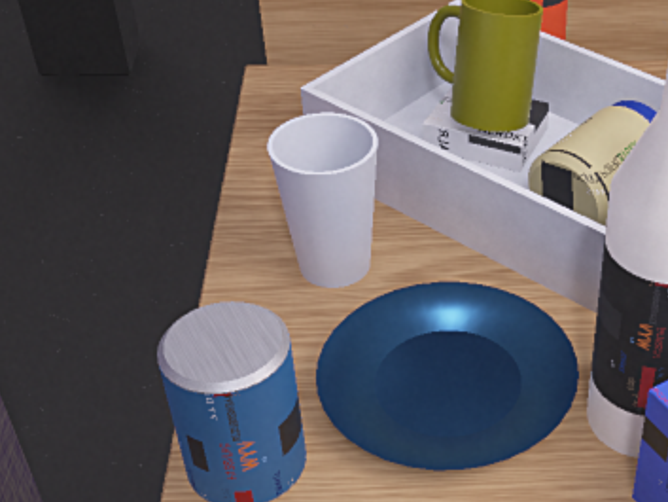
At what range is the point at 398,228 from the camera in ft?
2.973

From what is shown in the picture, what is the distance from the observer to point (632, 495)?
0.680 m

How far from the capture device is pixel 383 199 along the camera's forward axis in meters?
0.931

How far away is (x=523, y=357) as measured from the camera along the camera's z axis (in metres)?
0.776

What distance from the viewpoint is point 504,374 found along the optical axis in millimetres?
768

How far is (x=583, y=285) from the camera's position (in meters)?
0.807

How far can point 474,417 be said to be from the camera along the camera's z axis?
0.740 meters

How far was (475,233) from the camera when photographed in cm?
86.7
